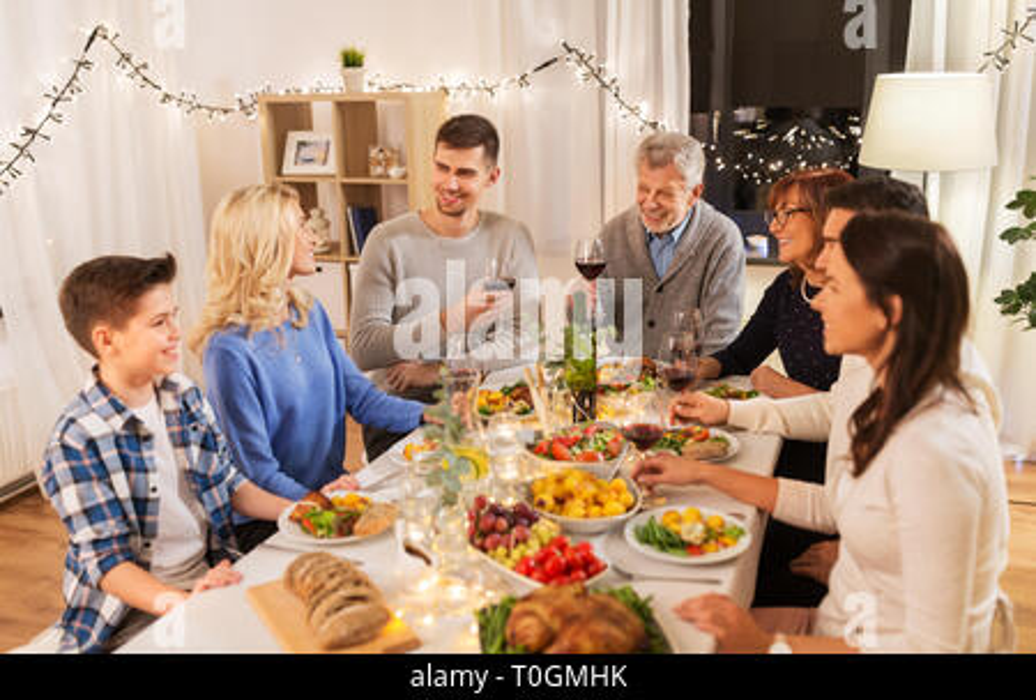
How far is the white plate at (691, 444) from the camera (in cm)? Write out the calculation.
Edges: (661, 437), (739, 449)
Actual size ≈ 17.1 cm
Size in the image = √((739 − 661)² + (449 − 437)²) = 79 px
Focal length ≈ 930 px
Depth = focal length × actual size ÷ size in the image = 930 × 17.1 ÷ 79 = 201.3 cm
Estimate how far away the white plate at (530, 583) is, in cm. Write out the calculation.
Edges: (484, 571), (613, 575)
Actual size ≈ 19.5 cm
Size in the image = √((613 − 484)² + (575 − 571)²) = 129 px
Depth = focal length × actual size ÷ size in the image = 930 × 19.5 ÷ 129 = 140.6 cm
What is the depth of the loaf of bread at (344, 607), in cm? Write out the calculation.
Edges: (311, 552), (364, 645)
Actual size ≈ 15.0 cm
Size in the image = √((364 − 311)² + (645 − 552)²) = 107 px
Depth = focal length × actual size ÷ size in the image = 930 × 15.0 ÷ 107 = 130.4 cm
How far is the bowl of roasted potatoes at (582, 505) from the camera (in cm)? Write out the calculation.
Edges: (525, 487), (637, 510)
Actual size ≈ 20.4 cm
Size in the image = √((637 − 525)² + (510 − 487)²) = 114 px
Depth = focal length × actual size ÷ size in the image = 930 × 20.4 ÷ 114 = 166.4 cm
